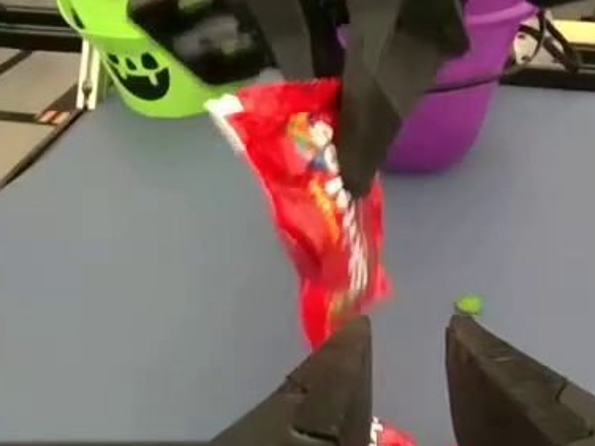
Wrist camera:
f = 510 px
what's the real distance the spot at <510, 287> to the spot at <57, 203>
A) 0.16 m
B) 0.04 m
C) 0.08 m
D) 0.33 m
D
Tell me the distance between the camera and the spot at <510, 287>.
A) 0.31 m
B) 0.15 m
A
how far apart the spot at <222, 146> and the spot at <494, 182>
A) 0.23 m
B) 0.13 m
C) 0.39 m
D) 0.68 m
A
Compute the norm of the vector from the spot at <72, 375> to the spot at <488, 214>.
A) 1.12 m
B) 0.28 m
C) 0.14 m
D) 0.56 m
B
